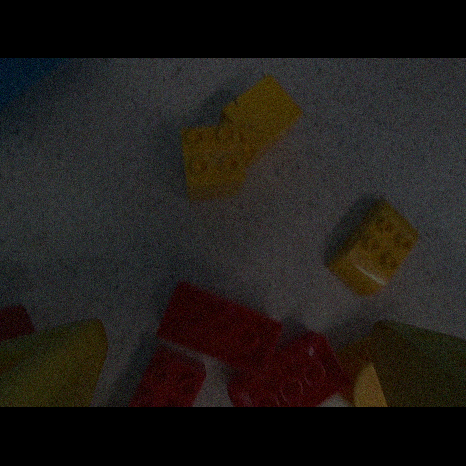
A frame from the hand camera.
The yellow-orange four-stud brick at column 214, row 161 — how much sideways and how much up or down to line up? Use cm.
1.3 centimetres left, then 3.8 centimetres up

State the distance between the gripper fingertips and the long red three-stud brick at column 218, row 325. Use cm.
6.5 centimetres

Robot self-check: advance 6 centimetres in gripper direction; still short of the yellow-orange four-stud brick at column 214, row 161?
Yes

